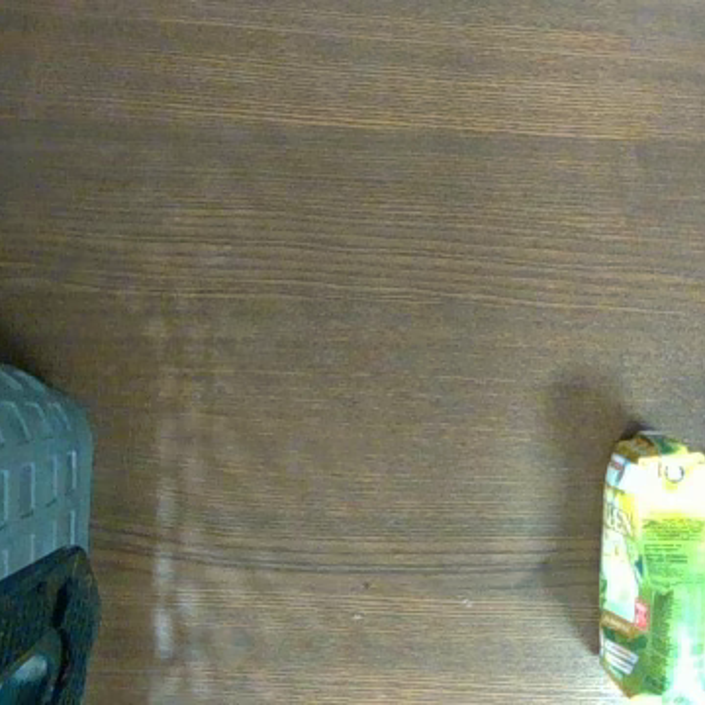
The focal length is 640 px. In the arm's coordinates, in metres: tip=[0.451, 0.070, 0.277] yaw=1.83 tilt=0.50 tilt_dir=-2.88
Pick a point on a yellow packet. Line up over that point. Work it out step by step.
Yellow packet: pixel (657, 496)
Where the gripper would land: (412, 431)
Offset right in the picture ≈ 0.129 m
Offset up in the picture ≈ -0.029 m
Picture right, in the arm's axes = (cos(yaw), sin(yaw)) = (cos(1.83), sin(1.83)) = (-0.256, 0.967)
Picture up, in the arm's axes = (-sin(yaw), cos(yaw)) = (-0.967, -0.256)
Move = offset right × picture right + offset up × picture up = 0.129 × (-0.256, 0.967) + (-0.029) × (-0.967, -0.256) = (-0.005, 0.132) m
New position = tip + move = (0.451, 0.070) + (-0.005, 0.132) = (0.446, 0.202) m
Distance to move = √((-0.005)² + 0.132²) = 0.132 m
Lined up before the move (within 0.02 m)? 0.132 ≥ 0.02, so no
